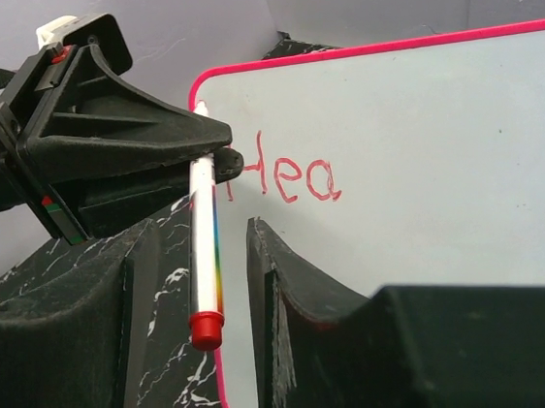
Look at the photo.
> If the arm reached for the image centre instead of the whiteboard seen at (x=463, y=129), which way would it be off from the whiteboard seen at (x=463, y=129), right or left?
left
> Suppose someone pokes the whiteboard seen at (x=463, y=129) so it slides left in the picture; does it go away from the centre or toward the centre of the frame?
toward the centre
